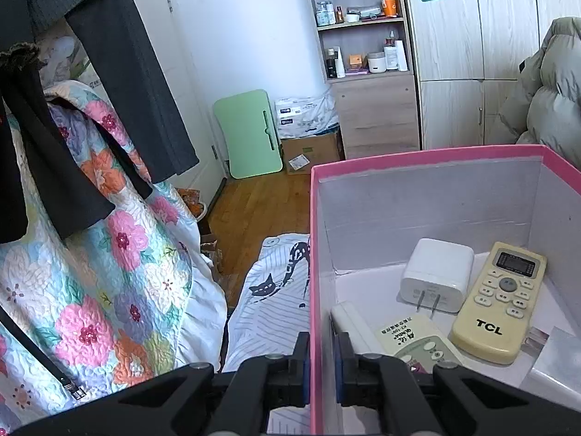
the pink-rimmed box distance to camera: 25.1 centimetres.
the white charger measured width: 5.2 centimetres.
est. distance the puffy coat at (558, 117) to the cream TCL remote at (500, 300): 83.3 centimetres.
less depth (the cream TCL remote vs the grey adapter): The grey adapter.
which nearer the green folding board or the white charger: The white charger.
